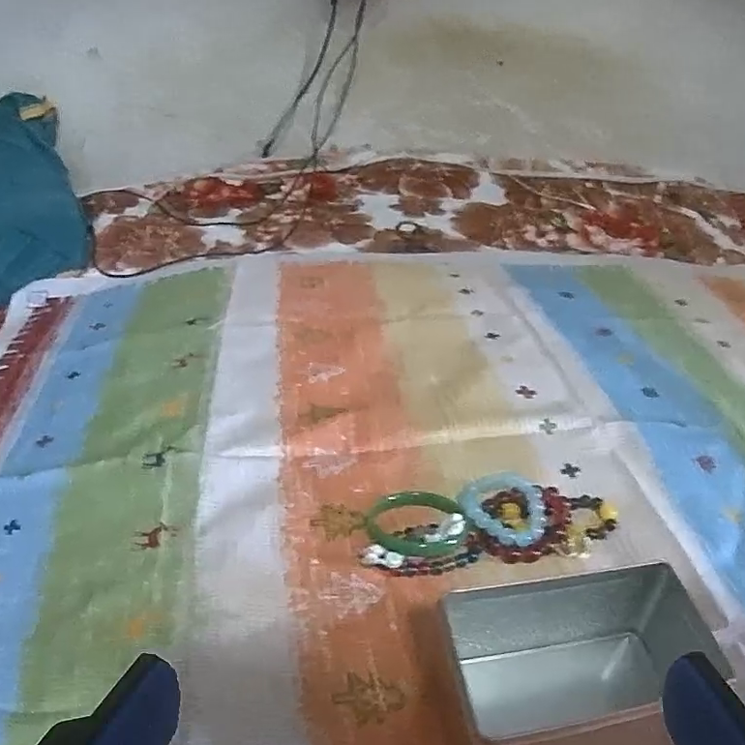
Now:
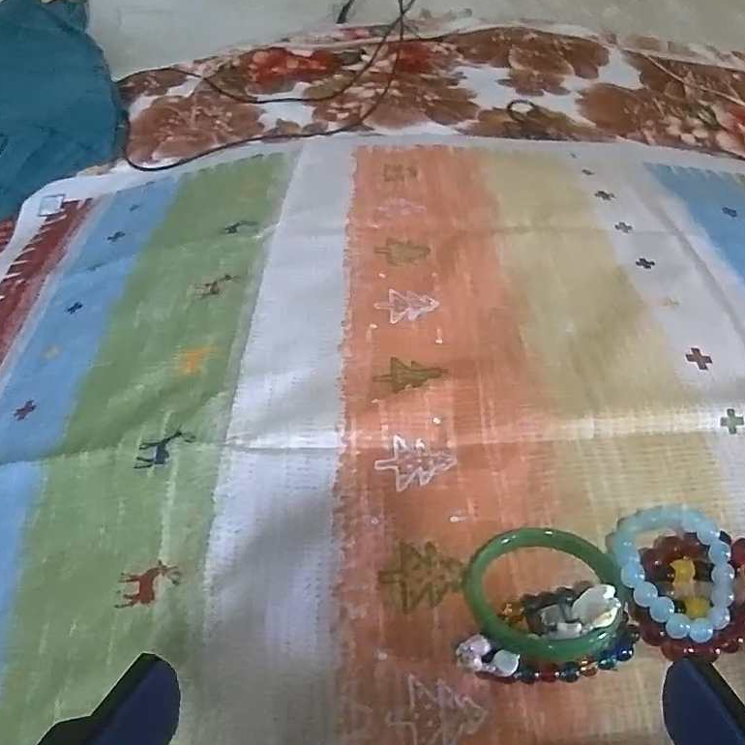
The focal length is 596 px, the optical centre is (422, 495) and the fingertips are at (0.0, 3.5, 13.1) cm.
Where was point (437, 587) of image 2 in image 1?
[348, 527]
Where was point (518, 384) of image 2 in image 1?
[396, 414]
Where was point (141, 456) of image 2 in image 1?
[146, 462]
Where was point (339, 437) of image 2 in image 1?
[279, 449]
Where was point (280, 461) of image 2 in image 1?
[241, 463]
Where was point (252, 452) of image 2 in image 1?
[222, 458]
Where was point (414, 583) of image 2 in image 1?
[333, 525]
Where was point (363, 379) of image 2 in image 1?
[292, 416]
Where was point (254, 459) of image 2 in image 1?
[224, 461]
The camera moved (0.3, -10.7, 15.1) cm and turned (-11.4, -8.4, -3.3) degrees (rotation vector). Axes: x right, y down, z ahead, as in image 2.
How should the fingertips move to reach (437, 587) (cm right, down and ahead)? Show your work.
Match in image 1: (348, 527)
Lens distortion: small
Without the rotation = (348, 527) rotated by (11.4, 8.4, 3.3) degrees = (437, 406)
Disparity in y = 406 − 587 = -181 px
Pixels from centre = 406 − 495 = -89 px
Depth = (focal length × move down − pixels from centre × move ahead) ÷ disparity = (596 × (-10.7) − (-89) × 15.1) ÷ (-181) = (-6377.2 − (-1343.9)) ÷ (-181) = -5033.3 ÷ (-181) = 27.8 cm
Right of the camera = (x − centre x) × depth ÷ focal length = (437 − 422) × 27.8 ÷ 596 = 0.7 cm
Down from the camera = (y − centre y) × depth ÷ focal length = (587 − 495) × 27.8 ÷ 596 = 4.3 cm
From the fingertips = (right, down, depth) − fingertips = (0.7, 4.3, 27.8) − (0.0, 3.5, 13.1) = (0.7, 0.8, 14.7) cm
If I closed now, would that point be between the fingertips? no
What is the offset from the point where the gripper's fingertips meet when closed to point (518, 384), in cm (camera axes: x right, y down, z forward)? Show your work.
Match in image 1: (396, 414)
Lens distortion: small
Without the rotation = (396, 414) rotated by (11.4, 8.4, 3.3) degrees = (493, 288)
Disparity in y = 288 − 384 = -96 px
Pixels from centre = 288 − 495 = -207 px
Depth = (focal length × move down − pixels from centre × move ahead) ÷ disparity = (596 × (-10.7) − (-207) × 15.1) ÷ (-96) = (-6377.2 − (-3125.7)) ÷ (-96) = -3251.5 ÷ (-96) = 33.9 cm
Right of the camera ≈ 5.6 cm
Down from the camera ≈ -6.4 cm
From the fingertips = (right, down, depth) − fingertips = (5.6, -6.4, 33.9) − (0.0, 3.5, 13.1) = (5.6, -9.9, 20.8) cm
If I closed now, would that point be between the fingertips? no
